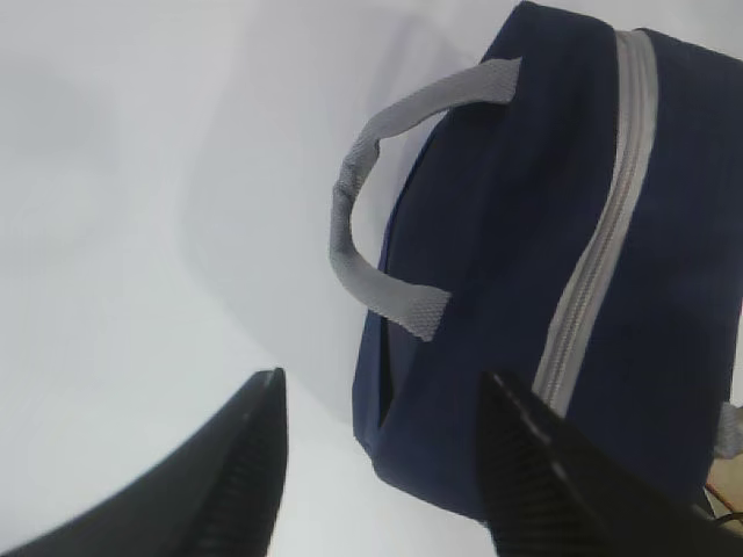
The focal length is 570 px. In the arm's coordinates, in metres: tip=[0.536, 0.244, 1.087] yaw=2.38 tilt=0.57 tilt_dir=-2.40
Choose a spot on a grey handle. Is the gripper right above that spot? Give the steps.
Grey handle: at (413, 306)
Going straight down, the gripper lands at: (360, 388)
Gap right in the image ≈ 0.018 m
Gap up in the image ≈ 0.034 m
Image right, in the arm's axes = (cos(yaw), sin(yaw)) = (cos(2.38), sin(2.38)) = (-0.724, 0.690)
Image up, in the arm's axes = (-sin(yaw), cos(yaw)) = (-0.690, -0.724)
Move = gap right · image right + gap up · image up = 0.018 · (-0.724, 0.690) + 0.034 · (-0.690, -0.724) = (-0.036, -0.012) m
New position = tip + move = (0.536, 0.244) + (-0.036, -0.012) = (0.500, 0.232) m
Distance to move = √((-0.036)² + (-0.012)²) = 0.038 m
Lined up (within 0.02 m)? 0.038 ≥ 0.02, so no
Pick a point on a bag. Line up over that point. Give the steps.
Bag: at (563, 254)
Going straight down, the gripper lands at: (360, 388)
Gap right in the image ≈ 0.072 m
Gap up in the image ≈ 0.052 m
Image right, in the arm's axes = (cos(yaw), sin(yaw)) = (cos(2.38), sin(2.38)) = (-0.724, 0.690)
Image up, in the arm's axes = (-sin(yaw), cos(yaw)) = (-0.690, -0.724)
Move = gap right · image right + gap up · image up = 0.072 · (-0.724, 0.690) + 0.052 · (-0.690, -0.724) = (-0.088, 0.012) m
New position = tip + move = (0.536, 0.244) + (-0.088, 0.012) = (0.448, 0.256) m
Distance to move = √((-0.088)² + 0.012²) = 0.089 m
Lined up to begin with (within 0.02 m)? 0.089 ≥ 0.02, so no
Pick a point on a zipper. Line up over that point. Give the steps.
Zipper: at (582, 298)
Going straight down, the gripper lands at: (360, 388)
Gap right in the image ≈ 0.078 m
Gap up in the image ≈ 0.036 m
Image right, in the arm's axes = (cos(yaw), sin(yaw)) = (cos(2.38), sin(2.38)) = (-0.724, 0.690)
Image up, in the arm's axes = (-sin(yaw), cos(yaw)) = (-0.690, -0.724)
Move = gap right · image right + gap up · image up = 0.078 · (-0.724, 0.690) + 0.036 · (-0.690, -0.724) = (-0.081, 0.028) m
New position = tip + move = (0.536, 0.244) + (-0.081, 0.028) = (0.455, 0.272) m
Distance to move = √((-0.081)² + 0.028²) = 0.086 m
Lined up to begin with (within 0.02 m)? 0.086 ≥ 0.02, so no
